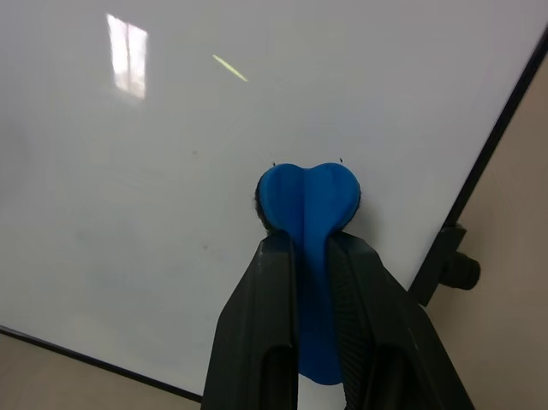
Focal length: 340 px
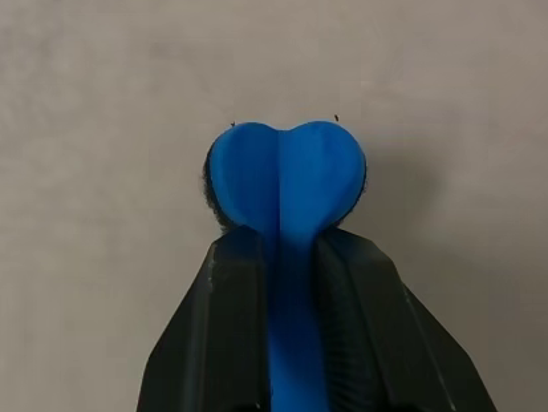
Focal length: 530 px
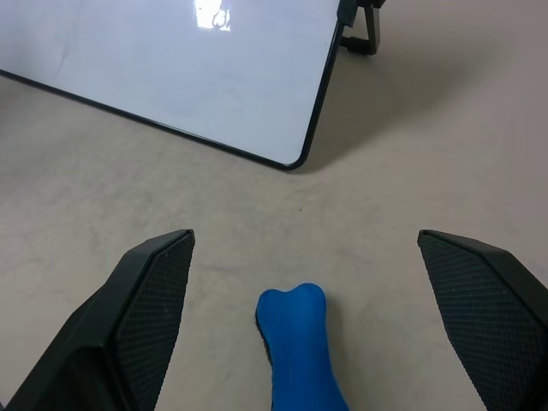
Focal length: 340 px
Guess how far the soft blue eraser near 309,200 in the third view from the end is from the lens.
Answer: About 0.101 meters.
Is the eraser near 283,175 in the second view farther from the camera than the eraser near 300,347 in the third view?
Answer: No.
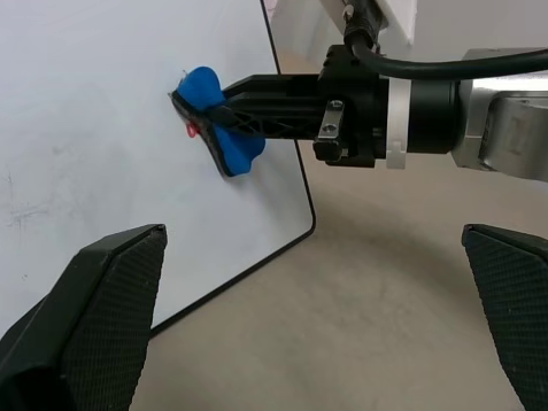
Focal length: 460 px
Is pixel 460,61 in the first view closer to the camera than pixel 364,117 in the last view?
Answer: Yes.
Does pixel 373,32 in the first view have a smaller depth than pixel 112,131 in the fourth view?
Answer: Yes.
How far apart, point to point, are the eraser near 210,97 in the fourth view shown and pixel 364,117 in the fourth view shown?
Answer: About 0.095 meters.
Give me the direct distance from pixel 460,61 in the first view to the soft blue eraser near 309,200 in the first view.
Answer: About 0.068 meters.
